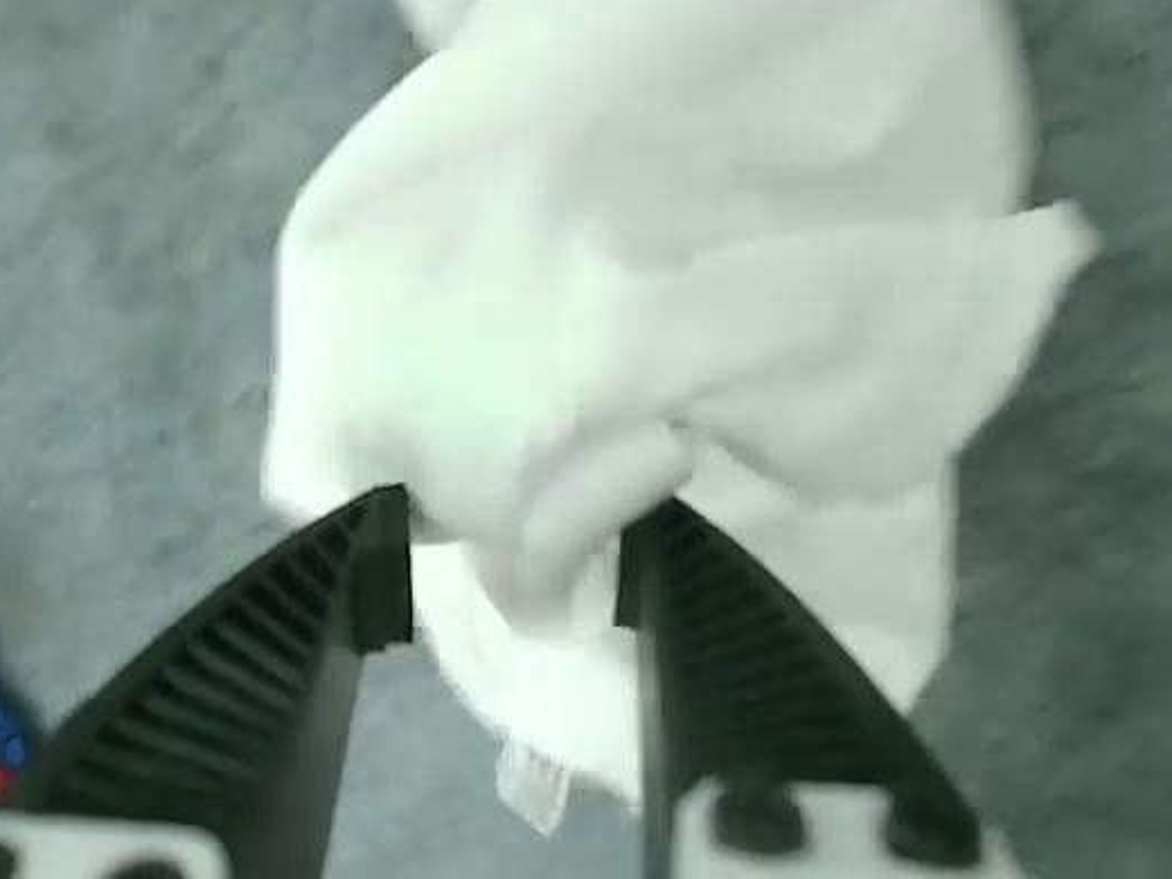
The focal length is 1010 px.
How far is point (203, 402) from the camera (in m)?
0.22
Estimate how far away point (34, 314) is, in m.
0.22
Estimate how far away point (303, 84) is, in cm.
21.0
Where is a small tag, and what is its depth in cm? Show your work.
Location: (533, 783)
Edge pixels: (499, 770), (564, 807)
Apparent size = sqrt((564 - 499)^2 + (807 - 770)^2) = 75 px
True size: about 1.6 cm
Depth = focal length * true size / apparent size = 1010 * 1.6 / 75 = 21.5 cm
